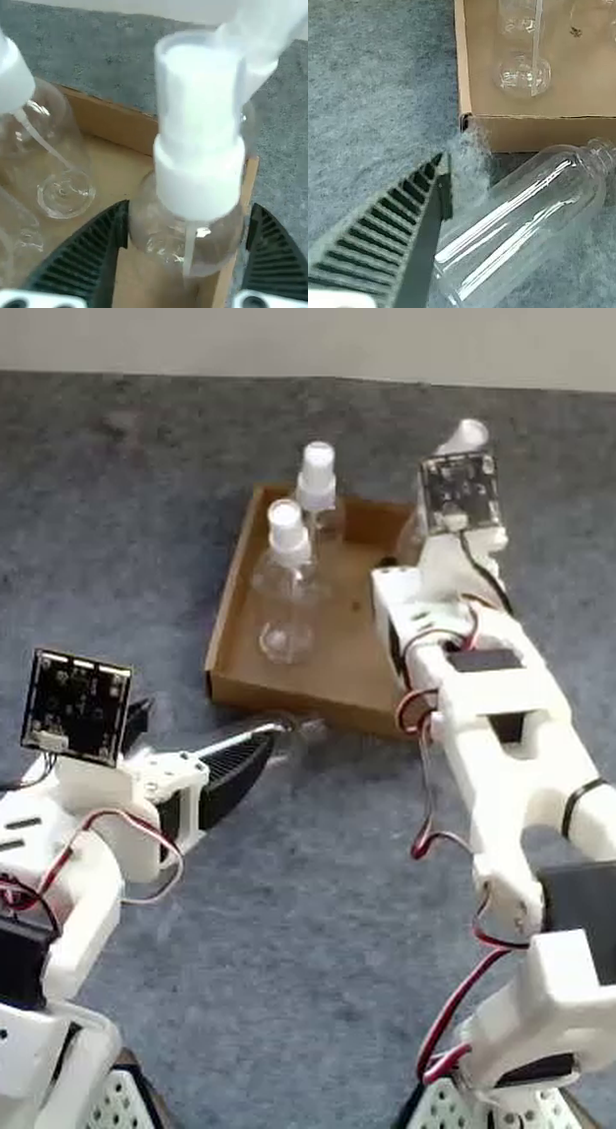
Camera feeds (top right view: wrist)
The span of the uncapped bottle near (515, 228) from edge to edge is 4.7 cm.
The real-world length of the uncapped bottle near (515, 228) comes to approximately 12.6 cm.
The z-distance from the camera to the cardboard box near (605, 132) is 24.2 cm.
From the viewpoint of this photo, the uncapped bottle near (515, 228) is 23.3 cm away.
